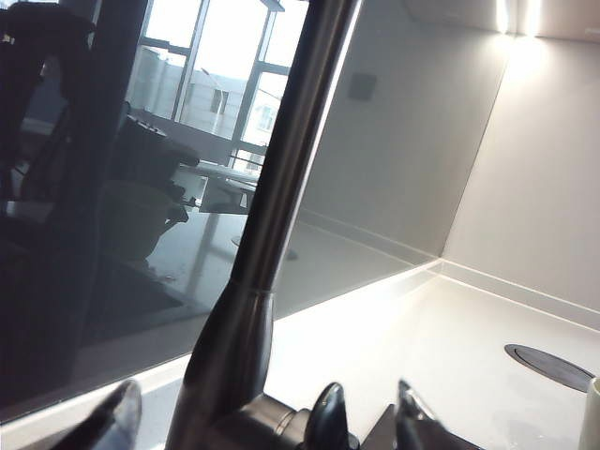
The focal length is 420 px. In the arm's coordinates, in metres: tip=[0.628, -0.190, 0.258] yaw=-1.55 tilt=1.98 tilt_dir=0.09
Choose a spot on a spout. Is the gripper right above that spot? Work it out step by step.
Spout: pixel (281, 187)
Where the gripper would land: below the image
Offset right in the image ≈ -0.013 m
Offset up in the image ≈ 0.115 m
Image right, in the arm's axes = (cos(yaw), sin(yaw)) = (cos(-1.55), sin(-1.55)) = (0.021, -1.000)
Image up, in the arm's axes = (-sin(yaw), cos(yaw)) = (1.000, 0.021)
Move = offset right × image right + offset up × image up = -0.013 × (0.021, -1.000) + 0.115 × (1.000, 0.021) = (0.115, 0.015) m
Target = tip + move = (0.628, -0.190) + (0.115, 0.015) = (0.743, -0.175) m
Length of the move = √(0.115² + 0.015²) = 0.116 m
Lined up (within 0.02 m)? 0.116 ≥ 0.02, so no
